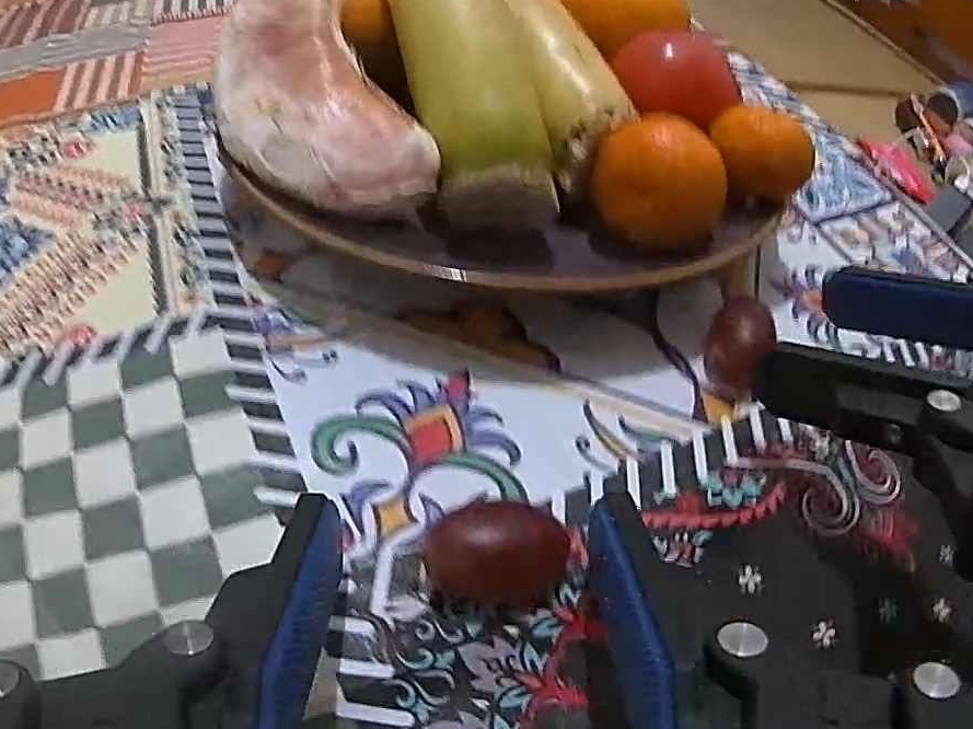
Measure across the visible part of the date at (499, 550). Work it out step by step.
Real span: about 2.1 cm
Endpoints: (499, 499), (499, 609)
Span in pixels = 609 - 499 = 110 px
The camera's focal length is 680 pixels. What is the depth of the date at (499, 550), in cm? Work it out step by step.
Distance = focal length * real span / span in pixels = 680 * 2.1 / 110 = 13.0 cm
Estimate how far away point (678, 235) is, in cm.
17.2
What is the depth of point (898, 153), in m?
0.707
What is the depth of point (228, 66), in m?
0.181
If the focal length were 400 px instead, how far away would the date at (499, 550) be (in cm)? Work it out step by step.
Distance = focal length * real span / span in pixels = 400 * 2.1 / 110 = 7.6 cm
